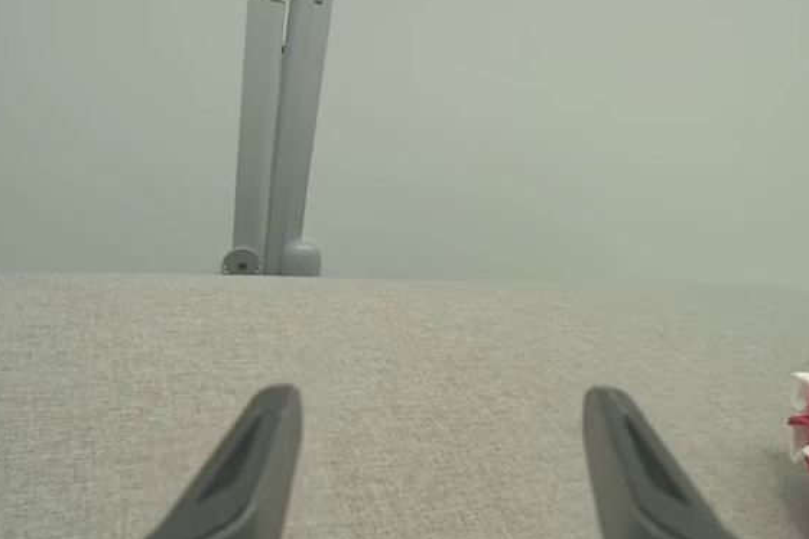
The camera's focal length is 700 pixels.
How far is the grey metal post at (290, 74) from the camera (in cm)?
63.1
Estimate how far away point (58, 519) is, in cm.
20.7
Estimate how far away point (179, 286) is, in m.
0.363
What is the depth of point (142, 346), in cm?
29.5
